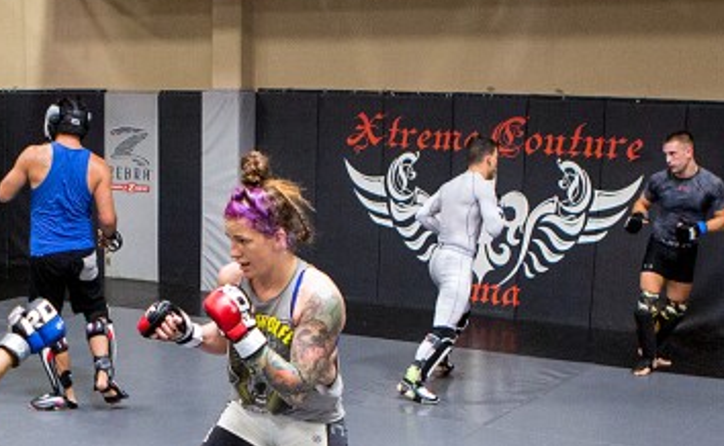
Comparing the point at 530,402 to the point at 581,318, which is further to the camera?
the point at 581,318

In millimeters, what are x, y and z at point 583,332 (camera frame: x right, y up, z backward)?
(2038, -1023, -12301)

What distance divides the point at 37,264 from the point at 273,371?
486 cm

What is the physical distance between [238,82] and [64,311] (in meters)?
3.58

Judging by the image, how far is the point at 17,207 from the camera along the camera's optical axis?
15472 mm

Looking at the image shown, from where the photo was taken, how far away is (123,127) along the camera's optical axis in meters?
14.7

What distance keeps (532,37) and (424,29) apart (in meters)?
1.14

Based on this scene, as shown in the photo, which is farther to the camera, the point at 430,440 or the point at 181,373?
the point at 181,373

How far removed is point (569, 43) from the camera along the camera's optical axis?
503 inches

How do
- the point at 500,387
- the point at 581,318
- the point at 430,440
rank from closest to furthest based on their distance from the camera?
the point at 430,440
the point at 500,387
the point at 581,318

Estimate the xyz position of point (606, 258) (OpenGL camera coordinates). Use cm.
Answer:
(226, -34, -1244)

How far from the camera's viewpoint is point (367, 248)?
44.3 ft

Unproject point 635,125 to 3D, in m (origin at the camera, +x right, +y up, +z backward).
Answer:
(2.46, 0.87, -12.25)

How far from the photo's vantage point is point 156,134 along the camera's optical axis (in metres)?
14.5

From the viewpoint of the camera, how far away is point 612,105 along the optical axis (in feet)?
40.5

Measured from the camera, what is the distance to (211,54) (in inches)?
575

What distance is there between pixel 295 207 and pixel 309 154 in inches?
356

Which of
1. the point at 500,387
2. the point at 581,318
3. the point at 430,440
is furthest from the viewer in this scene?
the point at 581,318

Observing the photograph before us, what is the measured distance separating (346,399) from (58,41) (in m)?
8.07

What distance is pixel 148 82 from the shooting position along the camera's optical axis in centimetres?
1506

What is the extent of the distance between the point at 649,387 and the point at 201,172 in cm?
599

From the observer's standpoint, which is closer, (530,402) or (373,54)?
(530,402)

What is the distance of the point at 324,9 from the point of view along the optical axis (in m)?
13.9
